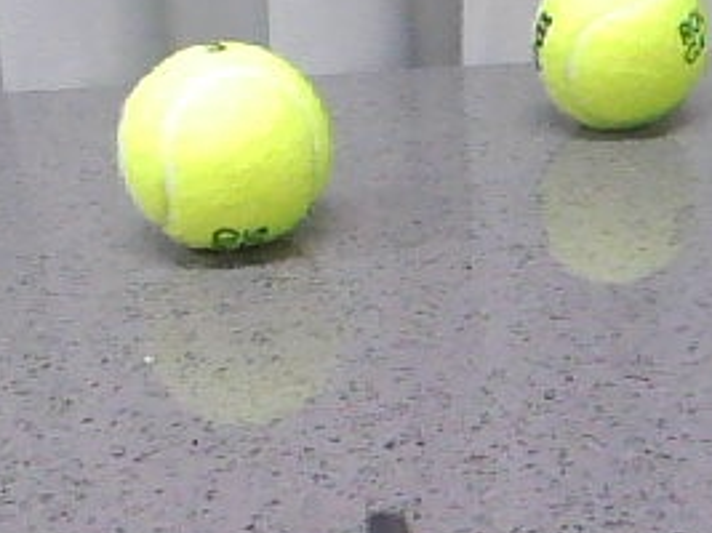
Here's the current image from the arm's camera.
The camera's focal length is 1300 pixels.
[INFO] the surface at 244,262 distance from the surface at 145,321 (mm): 52
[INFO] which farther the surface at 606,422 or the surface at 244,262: surface at 244,262
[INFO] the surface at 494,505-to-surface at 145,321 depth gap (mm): 113
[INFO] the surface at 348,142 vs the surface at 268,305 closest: surface at 268,305
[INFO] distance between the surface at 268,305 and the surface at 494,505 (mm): 137
